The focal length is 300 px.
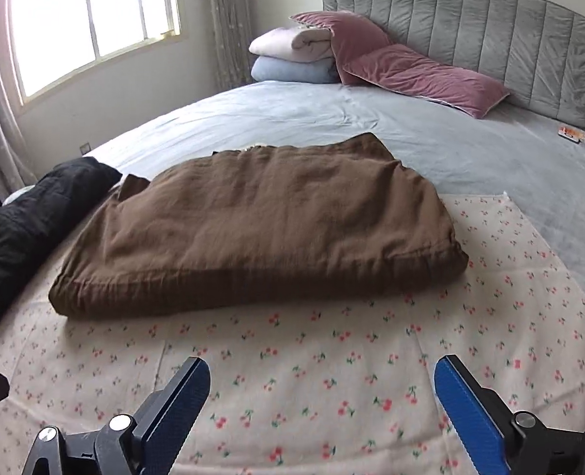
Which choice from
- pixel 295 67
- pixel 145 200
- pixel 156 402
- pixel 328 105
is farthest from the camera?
pixel 295 67

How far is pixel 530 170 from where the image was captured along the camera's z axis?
54.9cm

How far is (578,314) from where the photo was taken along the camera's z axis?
0.819 feet

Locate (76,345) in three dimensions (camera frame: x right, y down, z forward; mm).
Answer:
(-302, 132, 310)

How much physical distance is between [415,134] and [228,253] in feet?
2.029

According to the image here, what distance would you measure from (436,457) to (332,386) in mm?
119

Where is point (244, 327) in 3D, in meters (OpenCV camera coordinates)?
(-0.054, 0.097, 0.314)

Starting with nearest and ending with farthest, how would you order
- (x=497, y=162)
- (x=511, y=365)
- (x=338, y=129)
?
1. (x=511, y=365)
2. (x=497, y=162)
3. (x=338, y=129)

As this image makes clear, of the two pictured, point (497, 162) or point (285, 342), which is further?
point (497, 162)

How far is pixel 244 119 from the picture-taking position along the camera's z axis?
95.3 centimetres

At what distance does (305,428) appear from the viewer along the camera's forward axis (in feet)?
0.724

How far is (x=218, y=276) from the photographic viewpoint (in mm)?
318

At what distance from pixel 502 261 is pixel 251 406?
0.370 m

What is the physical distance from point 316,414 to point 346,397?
3.2cm

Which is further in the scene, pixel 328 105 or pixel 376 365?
pixel 328 105

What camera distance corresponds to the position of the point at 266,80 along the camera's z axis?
1.543 metres

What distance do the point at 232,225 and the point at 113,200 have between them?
31.2cm

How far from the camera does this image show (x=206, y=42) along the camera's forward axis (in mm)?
2028

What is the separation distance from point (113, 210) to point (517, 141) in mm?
1069

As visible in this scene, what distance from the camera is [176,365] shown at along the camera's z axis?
11.10 inches

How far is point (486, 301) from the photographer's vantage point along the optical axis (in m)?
0.298

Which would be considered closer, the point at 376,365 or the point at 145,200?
the point at 376,365

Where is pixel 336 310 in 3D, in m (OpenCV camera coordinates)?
(0.047, 0.080, 0.318)
